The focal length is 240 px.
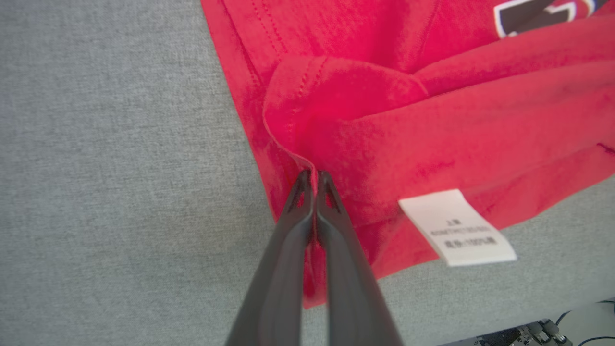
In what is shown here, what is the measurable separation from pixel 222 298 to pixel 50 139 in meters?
0.124

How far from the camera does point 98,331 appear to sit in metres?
0.133

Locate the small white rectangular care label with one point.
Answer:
(457, 228)

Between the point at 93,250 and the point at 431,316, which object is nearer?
the point at 93,250

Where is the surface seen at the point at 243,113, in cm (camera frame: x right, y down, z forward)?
(-3.1, -2.6, 11.4)

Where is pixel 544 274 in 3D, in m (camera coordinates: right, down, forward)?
(0.168, 0.077, 0.156)

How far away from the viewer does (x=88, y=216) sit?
119mm

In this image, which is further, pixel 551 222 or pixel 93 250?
pixel 551 222

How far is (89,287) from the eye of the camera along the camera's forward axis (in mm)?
126

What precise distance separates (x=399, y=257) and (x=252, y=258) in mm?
86

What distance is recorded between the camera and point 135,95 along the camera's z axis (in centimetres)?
11.2

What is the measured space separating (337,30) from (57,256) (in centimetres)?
19.1

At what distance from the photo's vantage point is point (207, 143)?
118 millimetres

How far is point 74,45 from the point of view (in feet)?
0.353

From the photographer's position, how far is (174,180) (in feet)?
0.392

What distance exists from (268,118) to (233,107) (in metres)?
0.019

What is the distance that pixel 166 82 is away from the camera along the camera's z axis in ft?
0.369
